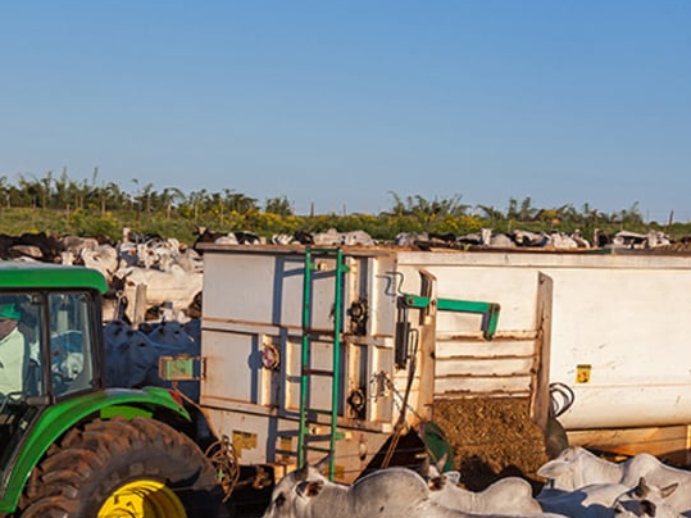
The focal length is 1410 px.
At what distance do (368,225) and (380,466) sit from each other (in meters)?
45.4

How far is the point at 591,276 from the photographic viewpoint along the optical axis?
13.0 meters

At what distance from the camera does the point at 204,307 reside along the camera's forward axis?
12.5 m

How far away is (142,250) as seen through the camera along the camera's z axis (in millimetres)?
31615

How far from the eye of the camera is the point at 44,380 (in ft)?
31.0

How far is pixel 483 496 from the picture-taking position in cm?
921

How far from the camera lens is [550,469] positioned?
417 inches

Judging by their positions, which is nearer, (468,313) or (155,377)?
(468,313)

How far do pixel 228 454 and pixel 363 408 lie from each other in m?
1.24

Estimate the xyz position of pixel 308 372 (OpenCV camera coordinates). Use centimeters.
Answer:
(-30, 93, 1159)

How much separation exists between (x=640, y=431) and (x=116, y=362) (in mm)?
6888

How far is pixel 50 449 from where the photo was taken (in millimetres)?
9280

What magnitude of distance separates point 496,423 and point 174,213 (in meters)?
52.8

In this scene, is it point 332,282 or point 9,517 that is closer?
point 9,517

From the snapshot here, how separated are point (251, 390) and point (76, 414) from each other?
9.40 ft

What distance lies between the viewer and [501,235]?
40.1 metres

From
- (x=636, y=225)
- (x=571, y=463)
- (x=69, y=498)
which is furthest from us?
(x=636, y=225)

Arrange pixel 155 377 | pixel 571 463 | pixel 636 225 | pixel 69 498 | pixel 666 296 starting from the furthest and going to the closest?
pixel 636 225
pixel 155 377
pixel 666 296
pixel 571 463
pixel 69 498

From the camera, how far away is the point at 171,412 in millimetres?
10385

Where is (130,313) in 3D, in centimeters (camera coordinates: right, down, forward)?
(-342, 86, 2229)

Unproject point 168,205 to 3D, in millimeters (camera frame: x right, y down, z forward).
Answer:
(-8017, -2425, 63918)

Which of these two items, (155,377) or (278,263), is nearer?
(278,263)

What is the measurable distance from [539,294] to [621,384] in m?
1.30
